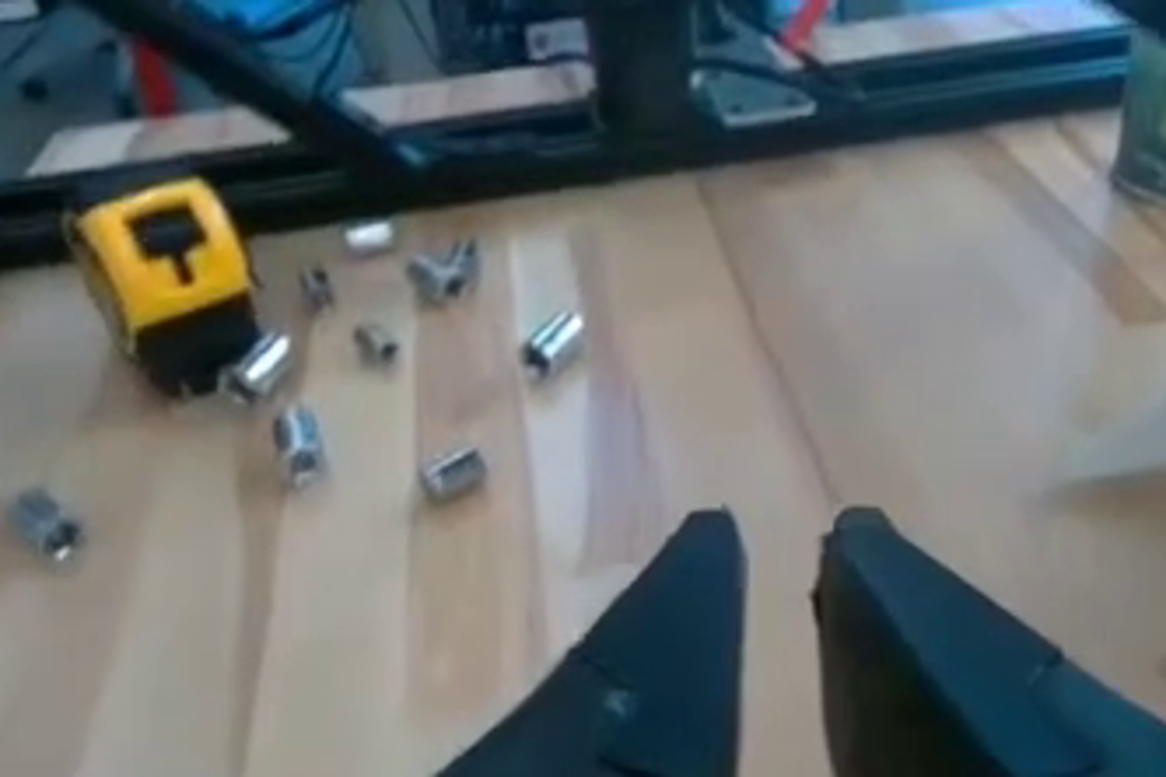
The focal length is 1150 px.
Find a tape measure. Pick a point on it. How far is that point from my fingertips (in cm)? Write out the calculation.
Where the fingertips would meet: pixel (825, 567), depth ~ 10.9 cm
Tape measure: pixel (155, 243), depth ~ 43.7 cm
Ahead = object depth - fingertip depth = 43.7 - 10.9 = 32.8 cm
Right of the fingertips ~ -22.5 cm
Down from the fingertips ~ -6.8 cm
Distance = sqrt(ahead**2 + right**2 + down**2) = sqrt(32.8**2 + (-22.5)**2 + (-6.8)**2) = 40.4 cm
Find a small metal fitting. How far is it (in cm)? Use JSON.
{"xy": [47, 530], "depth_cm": 38.1}
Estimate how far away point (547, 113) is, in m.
0.63
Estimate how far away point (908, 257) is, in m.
0.52
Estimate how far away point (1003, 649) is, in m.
0.08
